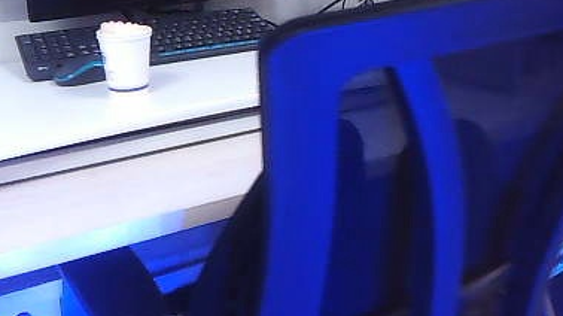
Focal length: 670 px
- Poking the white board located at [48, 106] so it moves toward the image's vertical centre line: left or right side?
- left
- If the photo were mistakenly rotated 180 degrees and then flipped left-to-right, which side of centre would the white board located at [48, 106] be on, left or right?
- left
